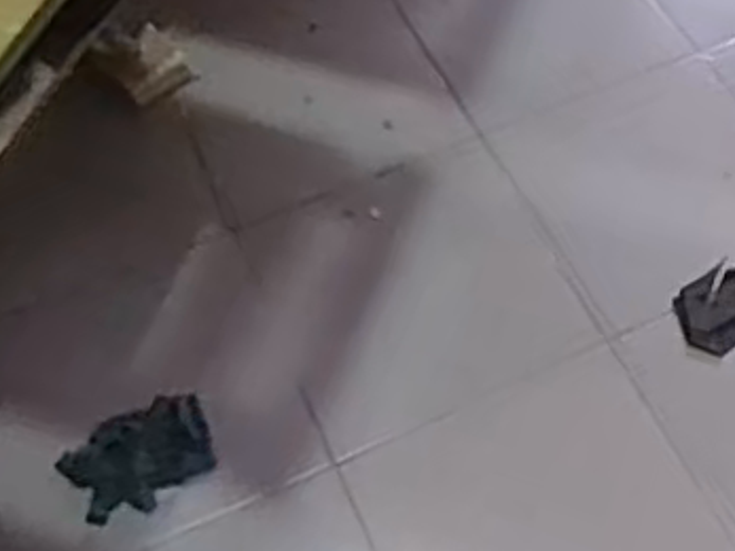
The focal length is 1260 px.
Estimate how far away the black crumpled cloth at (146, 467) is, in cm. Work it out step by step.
Edges: (65, 479), (200, 400)
Physical span ≈ 19.6 cm
Apparent span = √((200 - 65)² + (479 - 400)²) = 156 px
Depth = focal length × physical span / apparent span = 1260 × 19.6 / 156 = 158.3 cm
